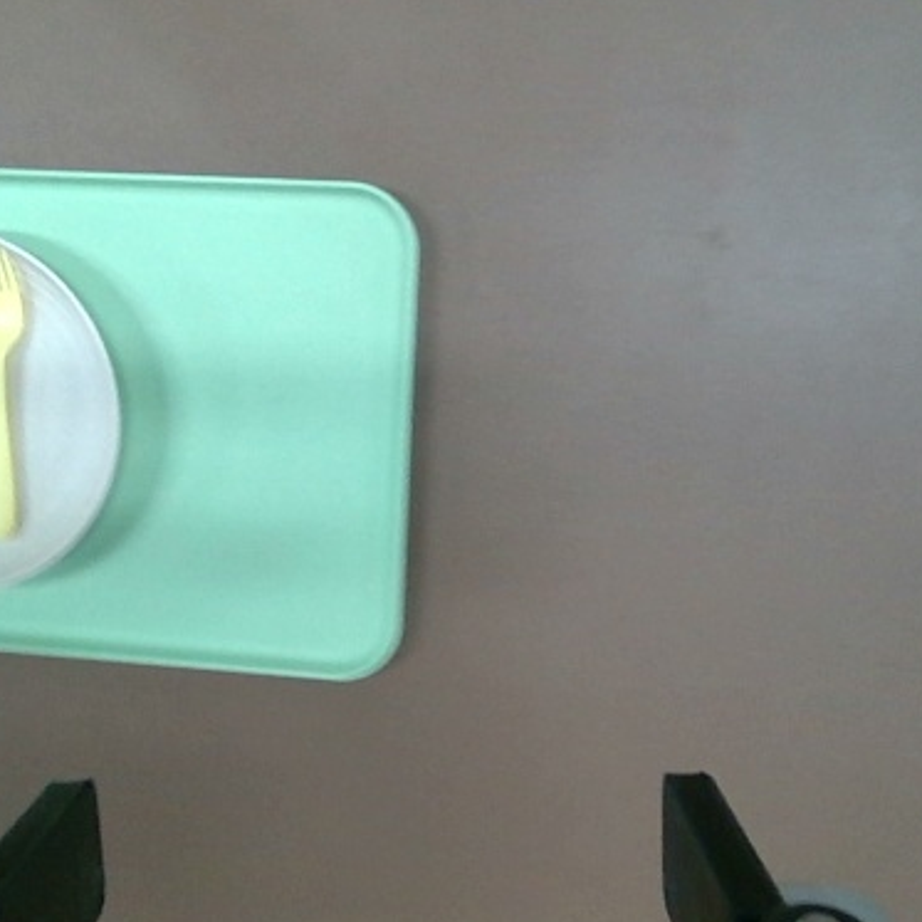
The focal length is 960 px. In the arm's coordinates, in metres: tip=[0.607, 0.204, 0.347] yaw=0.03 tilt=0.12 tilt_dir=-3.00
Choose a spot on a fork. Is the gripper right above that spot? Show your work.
Fork: at (3, 317)
Where the gripper would land: (496, 470)
Offset right in the image: about -0.268 m
Offset up in the image: about 0.085 m
Image right, in the arm's axes = (cos(yaw), sin(yaw)) = (cos(0.03), sin(0.03)) = (1.000, 0.030)
Image up, in the arm's axes = (-sin(yaw), cos(yaw)) = (-0.030, 1.000)
Move = offset right * image right + offset up * image up = -0.268 * (1.000, 0.030) + 0.085 * (-0.030, 1.000) = (-0.271, 0.077) m
Goal = tip + move = (0.607, 0.204) + (-0.271, 0.077) = (0.336, 0.281) m
Length of the move = sqrt((-0.271)^2 + 0.077^2) = 0.282 m
Lined up (within 0.02 m)? 0.282 >= 0.02, so no
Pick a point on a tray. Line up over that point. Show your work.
Tray: at (250, 305)
Where the gripper would land: (496, 470)
Offset right in the image: about -0.129 m
Offset up in the image: about 0.089 m
Image right, in the arm's axes = (cos(yaw), sin(yaw)) = (cos(0.03), sin(0.03)) = (1.000, 0.030)
Image up, in the arm's axes = (-sin(yaw), cos(yaw)) = (-0.030, 1.000)
Move = offset right * image right + offset up * image up = -0.129 * (1.000, 0.030) + 0.089 * (-0.030, 1.000) = (-0.132, 0.085) m
Goal = tip + move = (0.607, 0.204) + (-0.132, 0.085) = (0.475, 0.289) m
Length of the move = sqrt((-0.132)^2 + 0.085^2) = 0.157 m
Lined up already (within 0.02 m)? 0.157 >= 0.02, so no
